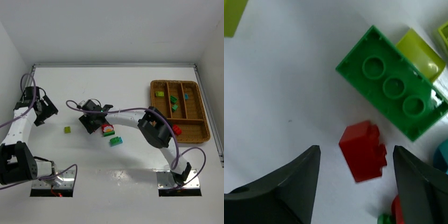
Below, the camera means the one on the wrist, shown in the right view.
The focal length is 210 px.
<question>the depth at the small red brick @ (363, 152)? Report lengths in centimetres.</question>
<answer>Approx. 13.0cm.</answer>
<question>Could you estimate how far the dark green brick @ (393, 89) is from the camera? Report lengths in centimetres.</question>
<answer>Approx. 11.8cm.</answer>
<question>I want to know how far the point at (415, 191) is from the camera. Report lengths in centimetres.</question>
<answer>Approx. 8.9cm.</answer>
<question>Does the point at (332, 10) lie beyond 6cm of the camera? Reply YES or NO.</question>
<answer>YES.</answer>
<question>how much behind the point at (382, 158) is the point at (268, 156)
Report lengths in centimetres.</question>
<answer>Approx. 4.6cm.</answer>
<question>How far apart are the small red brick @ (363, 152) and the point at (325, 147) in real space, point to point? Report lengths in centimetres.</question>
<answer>Approx. 4.7cm.</answer>
